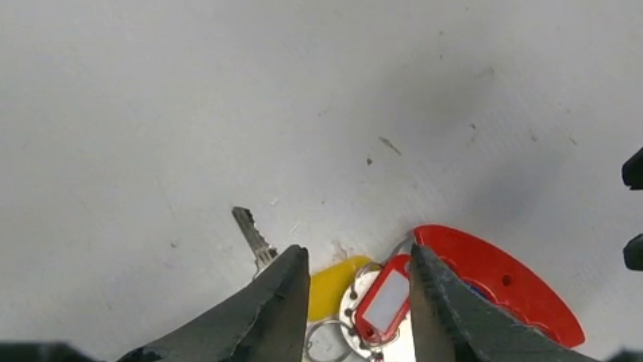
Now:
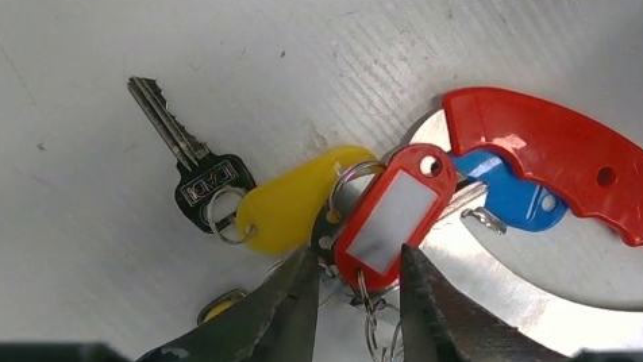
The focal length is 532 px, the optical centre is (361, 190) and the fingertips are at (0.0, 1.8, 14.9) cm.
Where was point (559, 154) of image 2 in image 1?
[480, 265]
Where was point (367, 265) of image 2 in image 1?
[375, 327]
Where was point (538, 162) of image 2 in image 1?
[469, 270]
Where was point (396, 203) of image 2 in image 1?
[391, 288]
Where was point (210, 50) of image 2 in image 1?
[282, 196]
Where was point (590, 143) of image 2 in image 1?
[496, 260]
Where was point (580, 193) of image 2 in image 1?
[493, 289]
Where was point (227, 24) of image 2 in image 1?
[293, 183]
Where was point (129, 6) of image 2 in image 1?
[238, 168]
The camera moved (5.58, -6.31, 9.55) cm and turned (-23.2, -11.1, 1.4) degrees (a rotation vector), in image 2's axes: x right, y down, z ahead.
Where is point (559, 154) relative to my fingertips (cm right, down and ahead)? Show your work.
In image 1: (480, 265)
Lens distortion: small
With the camera's turn undone = (480, 265) rotated by (23.2, 11.1, -1.4) degrees = (600, 38)
Parallax in y = 38 - 154 = -116 px
Pixels from centre = 38 - 190 = -152 px
Depth = (focal length · move down - pixels from centre · move ahead) / parallax = (532 · (-6.31) - (-152) · 9.55) / (-116) = (-3356.92 - (-1451.6)) / (-116) = -1905.32 / (-116) = 16.4 cm
Right of the camera = (x - centre x) · depth / focal length = (559 - 361) · 16.4 / 532 = 6.1 cm
Down from the camera = (y - centre y) · depth / focal length = (154 - 190) · 16.4 / 532 = -1.1 cm
Offset = (right, down, depth) - fingertips = (6.1, -1.1, 16.4) - (0.0, 1.8, 14.9) = (6.1, -2.9, 1.5) cm
Between the fingers? no
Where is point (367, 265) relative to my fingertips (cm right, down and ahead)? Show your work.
In image 1: (375, 327)
Lens distortion: small
With the camera's turn undone = (375, 327) rotated by (23.2, 11.1, -1.4) degrees = (481, 106)
Parallax in y = 106 - 265 = -159 px
Pixels from centre = 106 - 190 = -84 px
Depth = (focal length · move down - pixels from centre · move ahead) / parallax = (532 · (-6.31) - (-84) · 9.55) / (-159) = (-3356.92 - (-802.2)) / (-159) = -2554.72 / (-159) = 16.1 cm
Right of the camera = (x - centre x) · depth / focal length = (367 - 361) · 16.1 / 532 = 0.2 cm
Down from the camera = (y - centre y) · depth / focal length = (265 - 190) · 16.1 / 532 = 2.3 cm
Offset = (right, down, depth) - fingertips = (0.2, 2.3, 16.1) - (0.0, 1.8, 14.9) = (0.2, 0.5, 1.2) cm
Between the fingers? maybe
